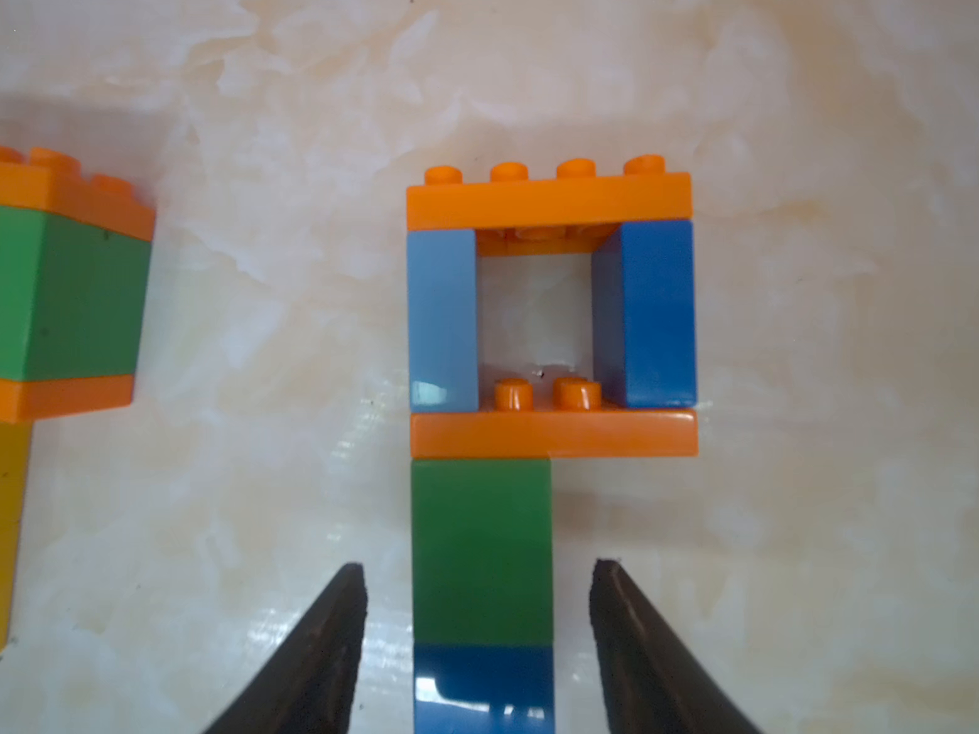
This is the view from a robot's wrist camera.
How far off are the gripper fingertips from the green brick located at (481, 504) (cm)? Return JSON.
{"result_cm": 1.9}

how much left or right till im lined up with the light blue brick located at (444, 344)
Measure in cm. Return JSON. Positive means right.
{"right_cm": -0.8}

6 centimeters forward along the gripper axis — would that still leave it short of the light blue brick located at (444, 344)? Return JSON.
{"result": false}

